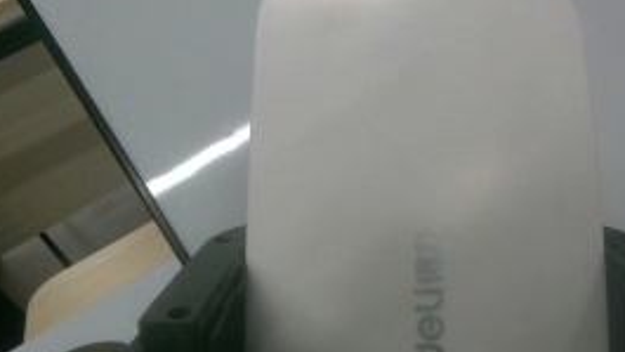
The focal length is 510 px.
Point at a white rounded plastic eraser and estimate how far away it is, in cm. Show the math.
Location: (428, 339)
Opposite edges: (248, 233), (600, 233)
Size in pixels = 600 - 248 = 352 px
Physical size: about 6.1 cm
Depth = focal length * physical size / size in pixels = 510 * 6.1 / 352 = 8.8 cm
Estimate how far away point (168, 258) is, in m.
0.397
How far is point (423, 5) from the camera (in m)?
0.093
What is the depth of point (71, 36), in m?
0.150
